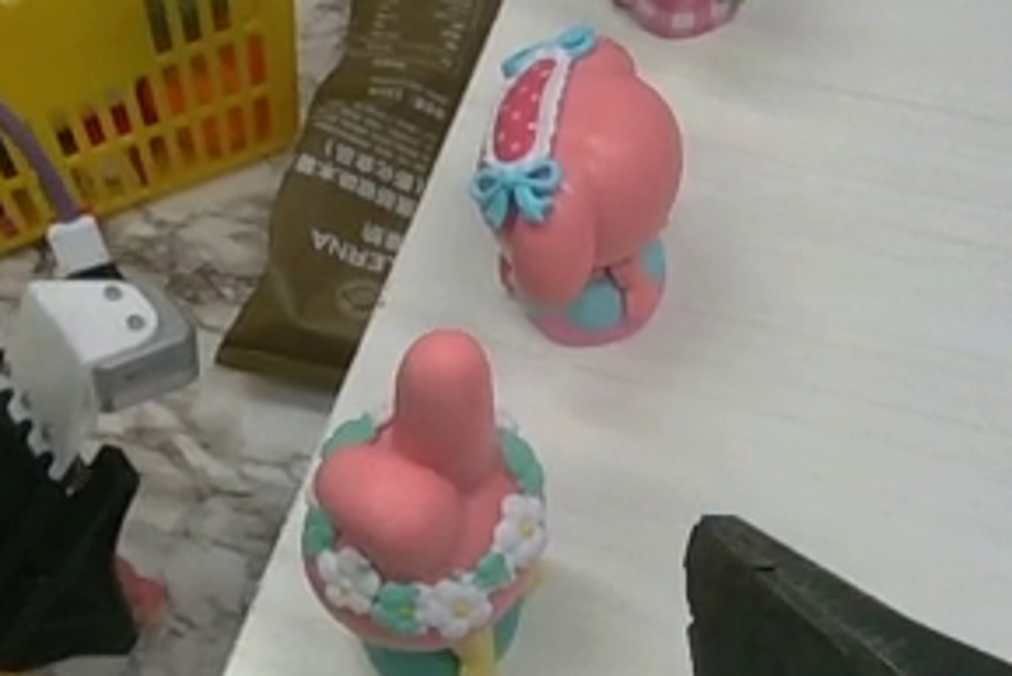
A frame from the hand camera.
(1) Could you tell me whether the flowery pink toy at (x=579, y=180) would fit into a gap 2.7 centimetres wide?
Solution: no
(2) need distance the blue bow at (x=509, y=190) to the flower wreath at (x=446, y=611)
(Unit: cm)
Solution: 8.1
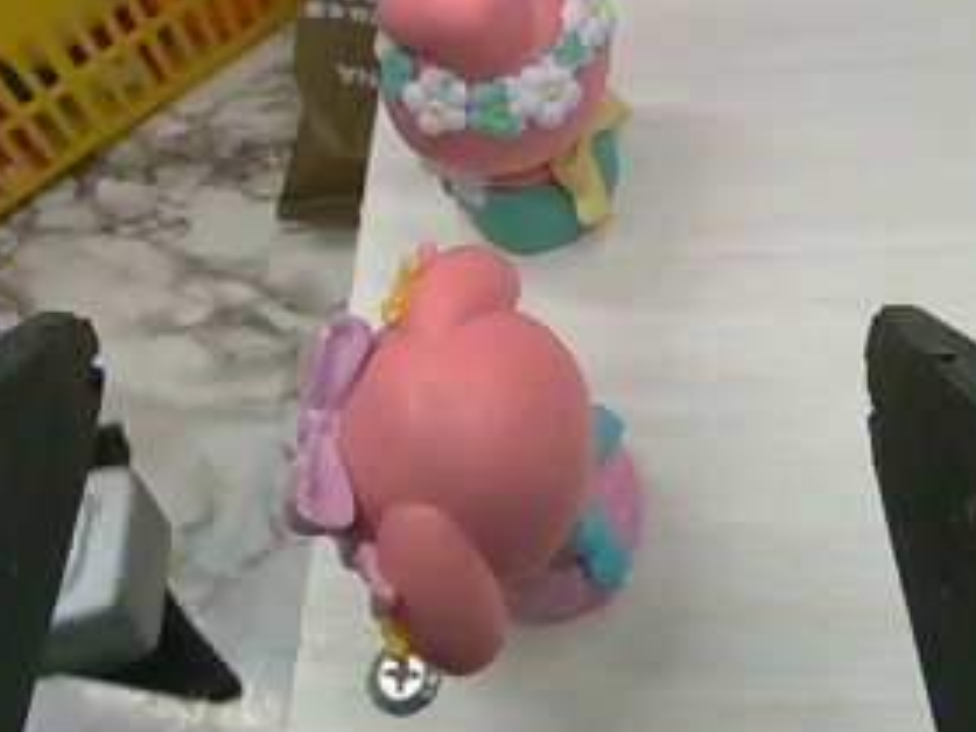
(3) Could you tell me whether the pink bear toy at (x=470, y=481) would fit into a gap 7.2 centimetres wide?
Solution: yes
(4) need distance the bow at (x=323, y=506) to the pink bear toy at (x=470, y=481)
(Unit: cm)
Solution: 2.1
